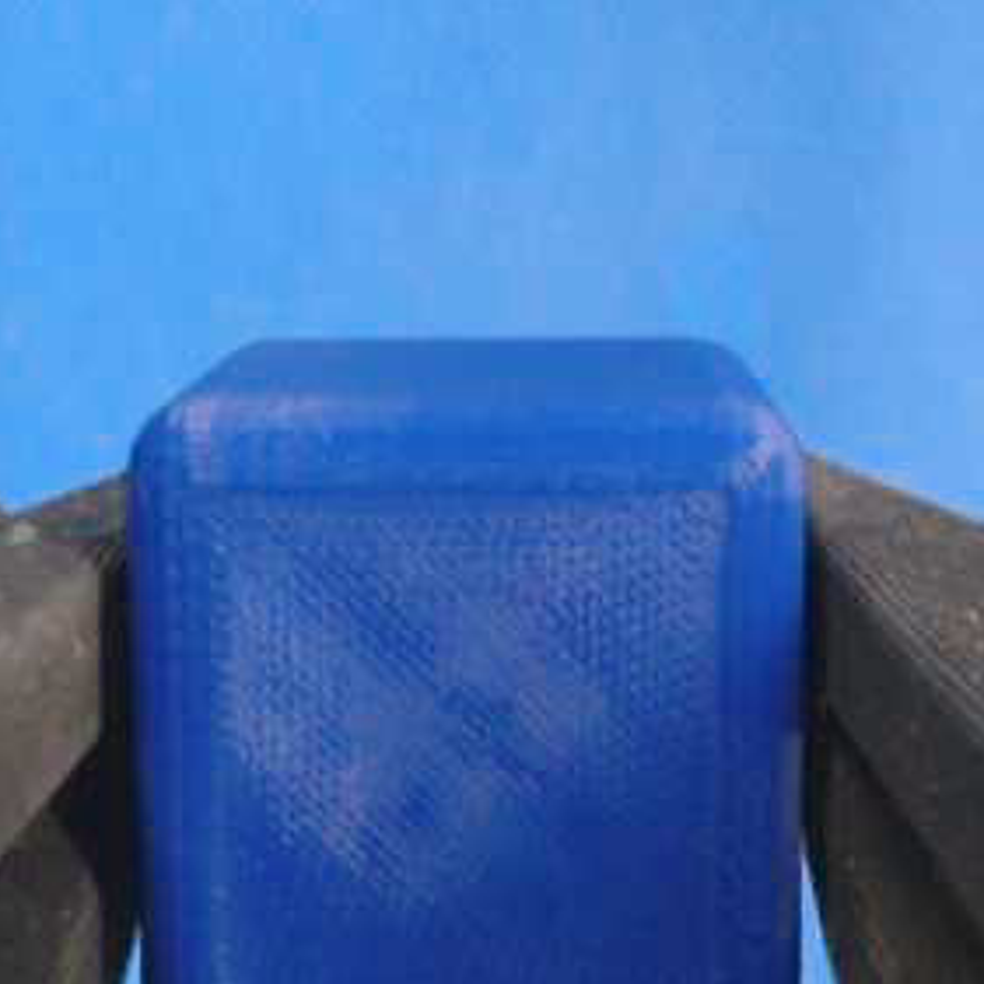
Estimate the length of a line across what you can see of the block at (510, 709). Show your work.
True size ≈ 3.7 cm
Edge pixels: (134, 709), (796, 709)
Size in pixels = 796 − 134 = 662 px
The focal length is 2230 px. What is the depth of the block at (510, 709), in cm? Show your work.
Distance from the camera = focal length × true size / size in pixels = 2230 × 3.7 / 662 = 12.5 cm
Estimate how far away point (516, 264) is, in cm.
26.4
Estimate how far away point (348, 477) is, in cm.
12.1
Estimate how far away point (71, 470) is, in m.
0.267
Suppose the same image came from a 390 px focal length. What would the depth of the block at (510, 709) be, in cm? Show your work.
Distance from the camera = focal length × true size / size in pixels = 390 × 3.7 / 662 = 2.2 cm
